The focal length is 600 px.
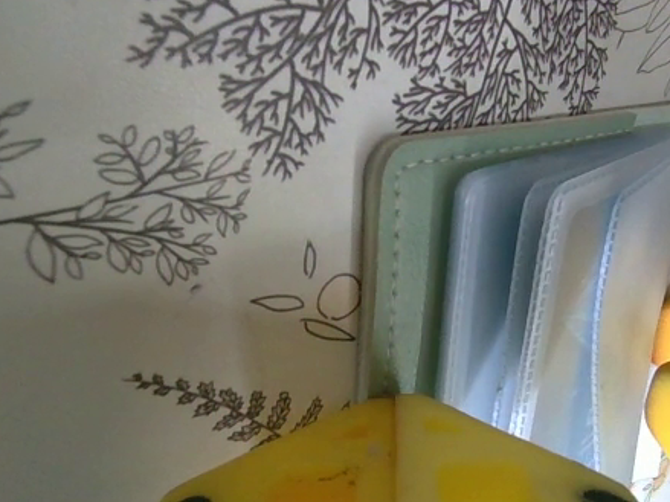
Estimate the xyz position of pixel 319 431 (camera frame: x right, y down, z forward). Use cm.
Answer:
(-0.2, 2.4, 8.2)

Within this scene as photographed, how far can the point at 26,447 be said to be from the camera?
68mm

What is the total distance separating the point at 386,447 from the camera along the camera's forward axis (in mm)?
76

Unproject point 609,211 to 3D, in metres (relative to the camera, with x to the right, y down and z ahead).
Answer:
(0.048, -0.007, 0.099)

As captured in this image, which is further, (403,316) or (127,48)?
(403,316)

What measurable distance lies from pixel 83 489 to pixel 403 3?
0.069 meters

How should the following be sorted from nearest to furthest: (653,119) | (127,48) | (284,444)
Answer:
(127,48) → (284,444) → (653,119)

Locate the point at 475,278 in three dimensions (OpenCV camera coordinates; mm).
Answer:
(22, 4, 90)

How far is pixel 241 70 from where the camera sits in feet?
0.211

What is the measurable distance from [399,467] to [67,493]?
1.50 inches

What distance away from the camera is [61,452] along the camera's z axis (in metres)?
0.070

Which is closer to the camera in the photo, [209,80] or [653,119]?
[209,80]

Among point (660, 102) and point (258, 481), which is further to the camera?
point (660, 102)

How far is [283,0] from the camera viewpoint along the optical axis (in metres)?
0.064

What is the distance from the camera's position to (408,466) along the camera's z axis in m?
0.070

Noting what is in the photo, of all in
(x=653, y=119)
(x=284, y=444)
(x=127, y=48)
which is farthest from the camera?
(x=653, y=119)

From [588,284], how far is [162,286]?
0.238 feet

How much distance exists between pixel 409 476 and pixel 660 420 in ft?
0.235

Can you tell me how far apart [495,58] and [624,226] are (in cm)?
4.3

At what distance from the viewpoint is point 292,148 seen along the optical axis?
0.071 m

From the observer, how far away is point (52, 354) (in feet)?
0.213

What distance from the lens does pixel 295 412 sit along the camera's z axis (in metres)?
0.088

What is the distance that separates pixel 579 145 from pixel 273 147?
58mm
